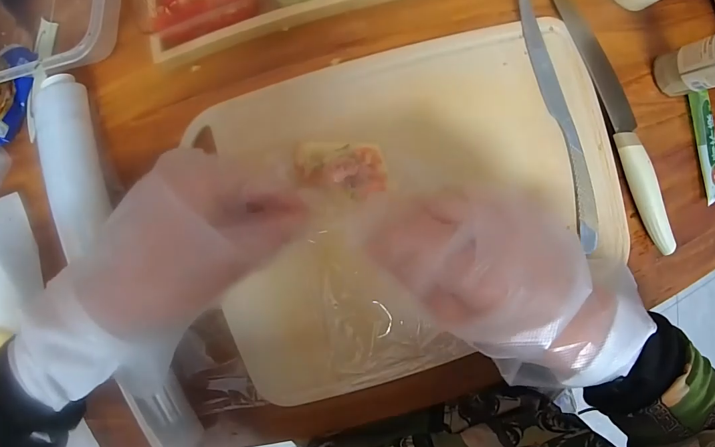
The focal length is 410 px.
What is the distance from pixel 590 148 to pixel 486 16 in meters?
0.136

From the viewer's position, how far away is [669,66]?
26.6cm

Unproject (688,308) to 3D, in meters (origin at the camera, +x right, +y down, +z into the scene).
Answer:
(1.122, 0.323, 1.051)

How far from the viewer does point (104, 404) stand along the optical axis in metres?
0.331

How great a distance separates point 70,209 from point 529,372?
1.086 feet

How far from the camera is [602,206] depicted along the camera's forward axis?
11.59 inches

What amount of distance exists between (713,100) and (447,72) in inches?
12.07

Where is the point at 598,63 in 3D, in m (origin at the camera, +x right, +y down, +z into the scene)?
(0.206, -0.133, 0.289)

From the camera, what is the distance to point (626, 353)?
7.40 inches

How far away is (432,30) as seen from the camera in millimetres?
285

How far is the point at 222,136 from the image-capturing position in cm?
28.7

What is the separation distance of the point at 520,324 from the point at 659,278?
0.242 metres

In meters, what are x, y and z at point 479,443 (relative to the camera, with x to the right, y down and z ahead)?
(0.087, 0.165, 0.264)

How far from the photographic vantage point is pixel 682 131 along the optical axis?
0.298 meters

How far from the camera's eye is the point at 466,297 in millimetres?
175

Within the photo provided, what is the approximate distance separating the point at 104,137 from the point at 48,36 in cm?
12.7

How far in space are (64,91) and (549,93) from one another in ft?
1.261

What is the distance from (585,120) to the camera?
0.287 meters
